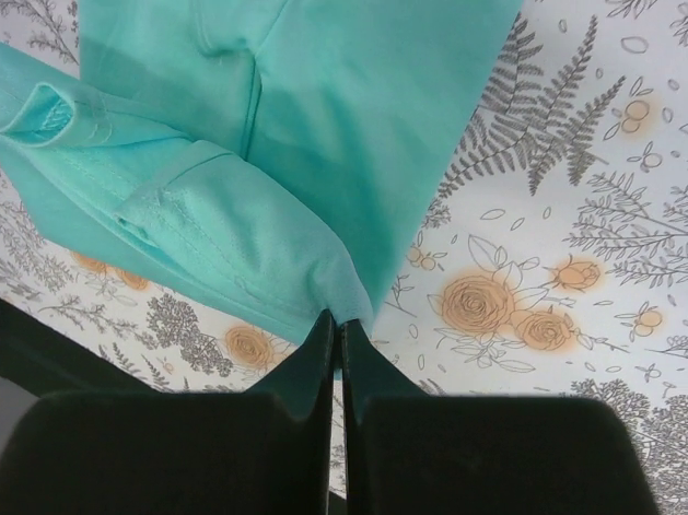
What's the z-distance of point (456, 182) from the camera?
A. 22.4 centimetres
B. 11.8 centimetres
A.
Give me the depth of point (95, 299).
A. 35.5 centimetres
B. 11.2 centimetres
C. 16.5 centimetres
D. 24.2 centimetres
A.
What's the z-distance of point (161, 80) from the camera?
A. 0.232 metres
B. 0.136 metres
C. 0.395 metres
A.
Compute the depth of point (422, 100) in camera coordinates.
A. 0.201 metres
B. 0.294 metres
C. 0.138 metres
A.
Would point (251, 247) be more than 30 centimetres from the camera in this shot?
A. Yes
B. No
B.
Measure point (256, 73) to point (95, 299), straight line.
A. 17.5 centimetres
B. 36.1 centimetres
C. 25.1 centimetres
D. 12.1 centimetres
C.
